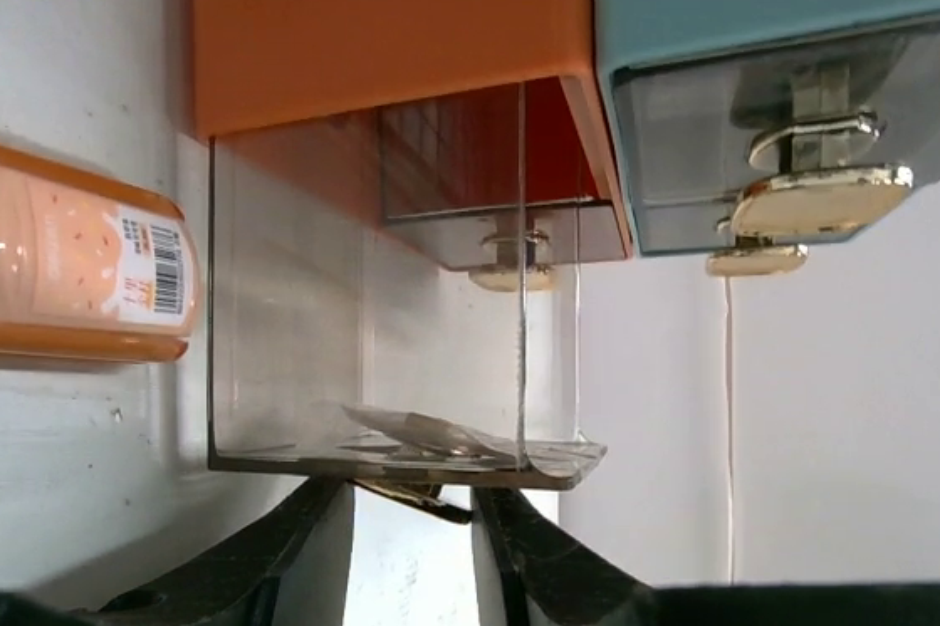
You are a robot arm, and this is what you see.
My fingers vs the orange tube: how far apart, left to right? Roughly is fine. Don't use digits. four centimetres to the left
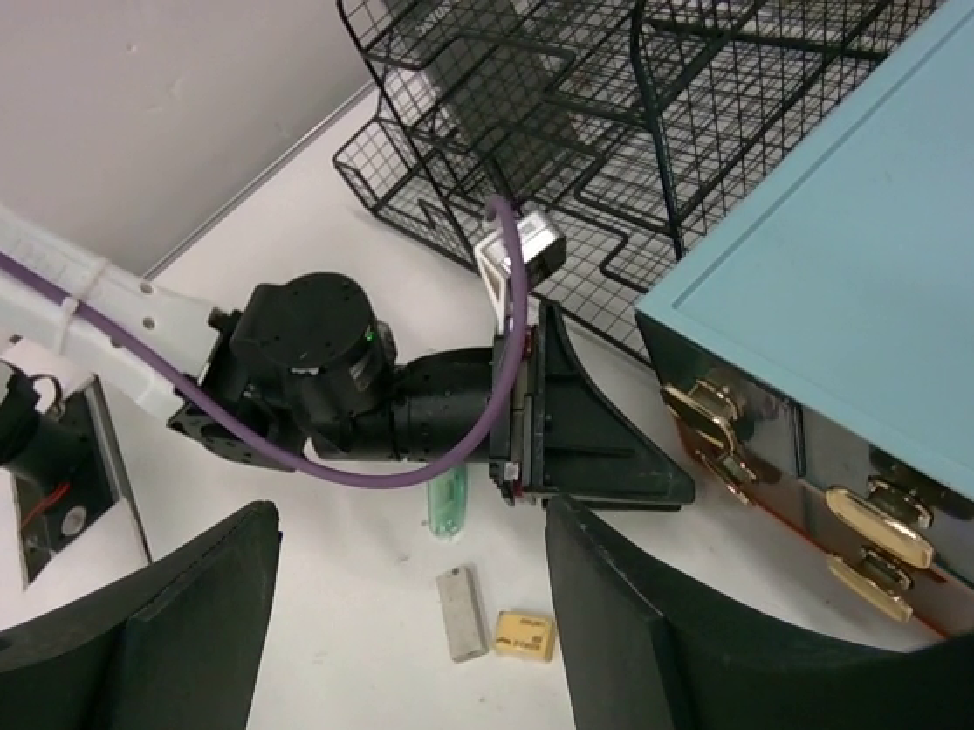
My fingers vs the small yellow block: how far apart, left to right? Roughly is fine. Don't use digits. six centimetres to the right
